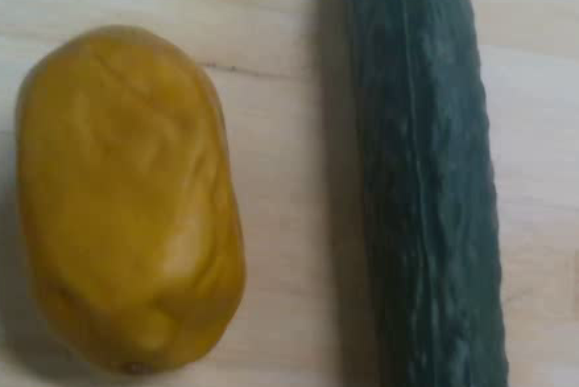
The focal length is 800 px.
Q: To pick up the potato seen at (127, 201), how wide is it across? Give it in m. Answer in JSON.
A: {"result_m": 0.048}
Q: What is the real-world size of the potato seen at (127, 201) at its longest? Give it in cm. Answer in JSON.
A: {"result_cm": 8.4}
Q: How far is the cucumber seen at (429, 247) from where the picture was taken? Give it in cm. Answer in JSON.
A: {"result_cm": 20.7}
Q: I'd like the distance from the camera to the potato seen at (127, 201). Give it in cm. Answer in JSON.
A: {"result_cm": 17.7}
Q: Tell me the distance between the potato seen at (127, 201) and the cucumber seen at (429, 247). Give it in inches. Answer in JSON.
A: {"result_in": 3.0}
